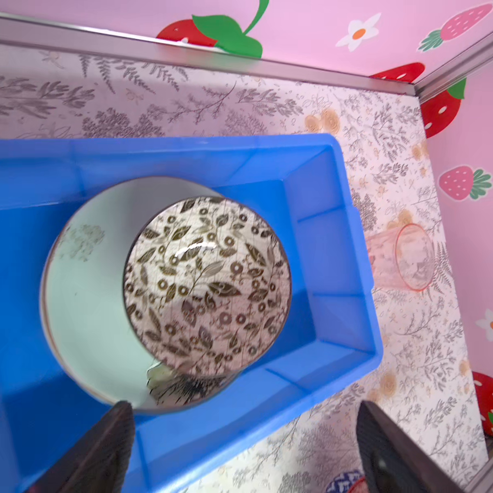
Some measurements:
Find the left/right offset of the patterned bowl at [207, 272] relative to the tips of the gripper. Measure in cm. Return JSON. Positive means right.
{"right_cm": -3.2}

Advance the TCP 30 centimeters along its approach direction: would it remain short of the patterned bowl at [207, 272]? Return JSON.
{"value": false}

